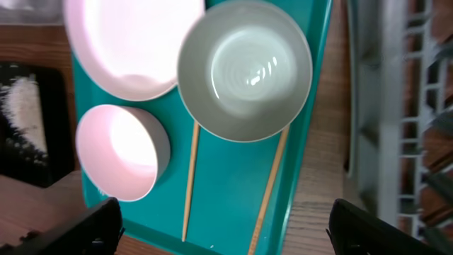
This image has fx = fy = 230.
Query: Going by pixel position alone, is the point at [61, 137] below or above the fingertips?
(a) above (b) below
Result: (a) above
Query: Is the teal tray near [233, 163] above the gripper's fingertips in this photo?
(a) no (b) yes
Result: (b) yes
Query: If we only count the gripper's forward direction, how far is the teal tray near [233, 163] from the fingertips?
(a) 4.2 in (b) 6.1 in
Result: (b) 6.1 in
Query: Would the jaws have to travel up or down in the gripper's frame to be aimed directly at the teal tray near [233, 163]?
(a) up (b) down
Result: (b) down
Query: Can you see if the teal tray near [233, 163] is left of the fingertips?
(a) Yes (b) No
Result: (b) No
